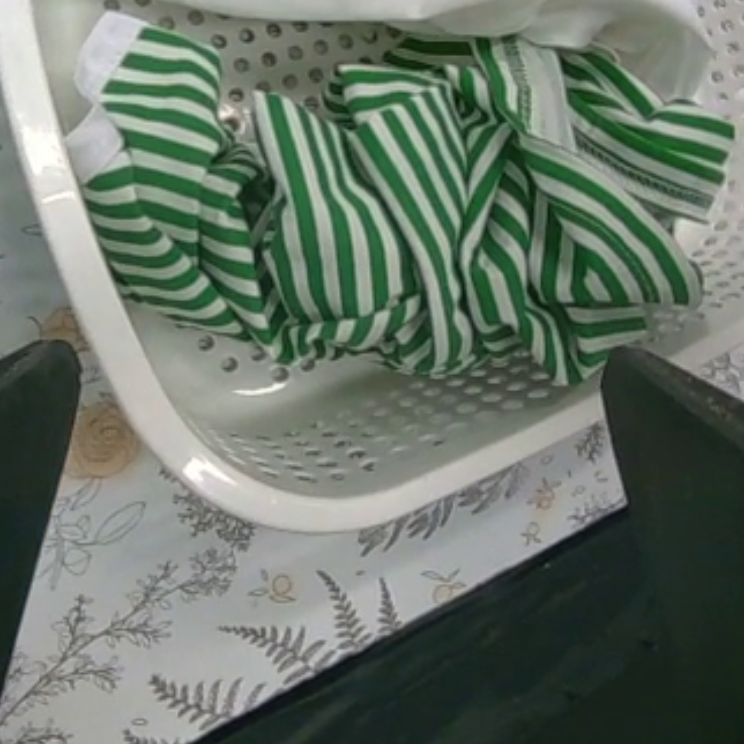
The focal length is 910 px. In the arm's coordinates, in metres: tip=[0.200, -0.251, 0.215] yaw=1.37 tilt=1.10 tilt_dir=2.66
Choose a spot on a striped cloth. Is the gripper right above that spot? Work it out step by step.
Striped cloth: pixel (474, 204)
Spot straight below the gripper: (150, 375)
Error right in the image ≈ 0.098 m
Error up in the image ≈ 0.054 m
Image right, in the arm's axes = (cos(yaw), sin(yaw)) = (cos(1.37), sin(1.37)) = (0.199, 0.980)
Image up, in the arm's axes = (-sin(yaw), cos(yaw)) = (-0.980, 0.199)
Move = error right × image right + error up × image up = 0.098 × (0.199, 0.980) + 0.054 × (-0.980, 0.199) = (-0.033, 0.107) m
Goal = tip + move = (0.200, -0.251) + (-0.033, 0.107) = (0.167, -0.144) m
Distance to move = √((-0.033)² + 0.107²) = 0.112 m
Lined up (within 0.02 m)? 0.112 ≥ 0.02, so no
